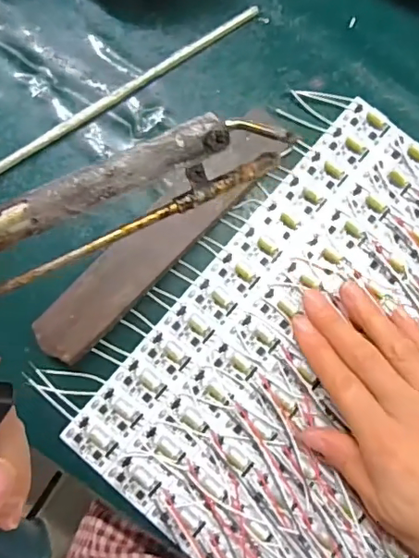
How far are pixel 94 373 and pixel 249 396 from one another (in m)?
0.096

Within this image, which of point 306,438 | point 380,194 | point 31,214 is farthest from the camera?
point 380,194

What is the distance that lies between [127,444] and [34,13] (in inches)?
11.54

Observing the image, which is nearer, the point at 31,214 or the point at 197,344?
the point at 31,214

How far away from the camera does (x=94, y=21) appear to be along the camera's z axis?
0.354 m

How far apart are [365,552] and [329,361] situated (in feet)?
0.376

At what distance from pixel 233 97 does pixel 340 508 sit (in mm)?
267

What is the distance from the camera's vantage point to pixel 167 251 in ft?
1.055

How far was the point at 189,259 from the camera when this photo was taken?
336mm

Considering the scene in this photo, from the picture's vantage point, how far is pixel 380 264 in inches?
13.18

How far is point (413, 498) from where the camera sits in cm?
27.5

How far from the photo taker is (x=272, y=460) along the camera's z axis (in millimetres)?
317

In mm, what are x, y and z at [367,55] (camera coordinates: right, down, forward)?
(107, -152, 353)

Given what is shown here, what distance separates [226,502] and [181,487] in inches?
1.09

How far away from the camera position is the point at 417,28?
0.355 meters

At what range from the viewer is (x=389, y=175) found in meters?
0.341

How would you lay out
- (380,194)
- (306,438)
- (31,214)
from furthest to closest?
(380,194) → (306,438) → (31,214)

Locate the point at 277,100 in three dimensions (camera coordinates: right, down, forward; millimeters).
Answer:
(45, -120, 348)

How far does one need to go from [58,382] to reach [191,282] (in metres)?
0.102

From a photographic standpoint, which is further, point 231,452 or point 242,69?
point 242,69

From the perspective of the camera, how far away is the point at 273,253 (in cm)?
33.5

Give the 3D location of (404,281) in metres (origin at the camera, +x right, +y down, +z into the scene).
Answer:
(0.122, 0.001, 0.330)
